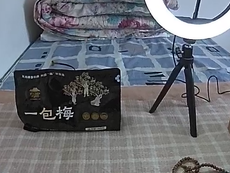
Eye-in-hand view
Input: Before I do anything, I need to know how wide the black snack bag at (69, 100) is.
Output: 5.5 inches
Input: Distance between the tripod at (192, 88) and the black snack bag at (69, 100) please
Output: 10.8 inches
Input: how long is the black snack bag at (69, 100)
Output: 9.2 inches
